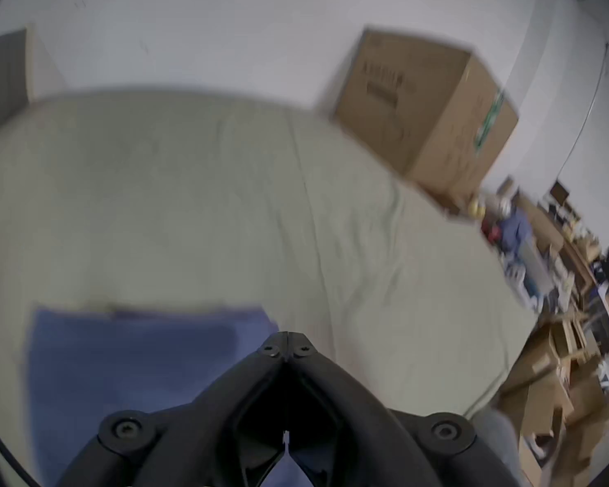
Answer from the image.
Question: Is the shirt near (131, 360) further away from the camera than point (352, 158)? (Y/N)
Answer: N.

